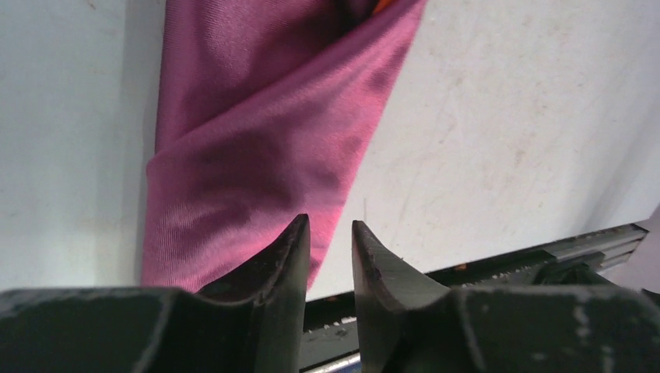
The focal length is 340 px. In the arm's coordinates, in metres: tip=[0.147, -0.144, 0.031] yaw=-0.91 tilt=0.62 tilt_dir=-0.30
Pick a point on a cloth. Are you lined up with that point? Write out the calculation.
Cloth: at (280, 67)
Spot straight below the gripper: (308, 206)
Error right in the picture ≈ -0.006 m
Error up in the picture ≈ 0.066 m
Picture right, in the arm's axes = (cos(yaw), sin(yaw)) = (cos(-0.91), sin(-0.91)) = (0.614, -0.790)
Picture up, in the arm's axes = (-sin(yaw), cos(yaw)) = (0.790, 0.614)
Move = error right × picture right + error up × picture up = -0.006 × (0.614, -0.790) + 0.066 × (0.790, 0.614) = (0.048, 0.045) m
New position = tip + move = (0.147, -0.144) + (0.048, 0.045) = (0.195, -0.099) m
Length of the move = √(0.048² + 0.045²) = 0.066 m
Lined up (within 0.02 m)? 0.066 ≥ 0.02, so no
